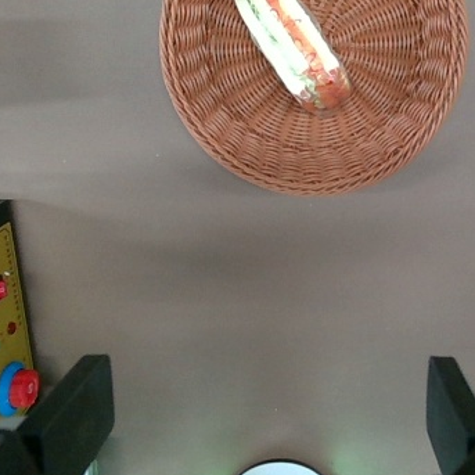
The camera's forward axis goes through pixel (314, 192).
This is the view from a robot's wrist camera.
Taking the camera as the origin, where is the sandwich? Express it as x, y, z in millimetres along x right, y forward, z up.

(-21, 463, 132)

